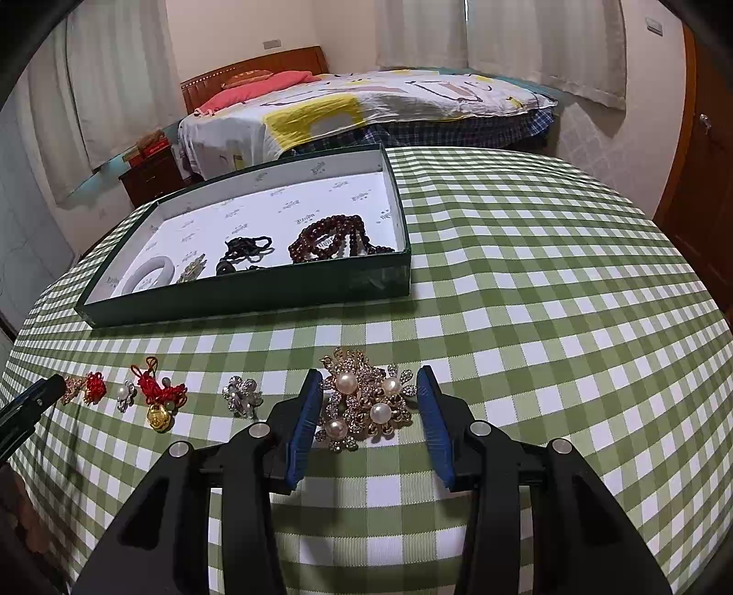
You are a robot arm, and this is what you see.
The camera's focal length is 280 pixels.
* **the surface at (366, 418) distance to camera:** 4.8 inches.
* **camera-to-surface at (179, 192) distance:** 11.8 inches.
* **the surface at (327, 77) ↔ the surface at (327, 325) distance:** 99.0 inches.
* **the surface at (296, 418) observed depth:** 3.3 inches.
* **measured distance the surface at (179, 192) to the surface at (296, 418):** 14.8 inches.
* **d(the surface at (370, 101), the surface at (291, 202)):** 16.6 inches.
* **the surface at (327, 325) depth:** 6.6 inches.
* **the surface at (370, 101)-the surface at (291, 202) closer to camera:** The surface at (291, 202).
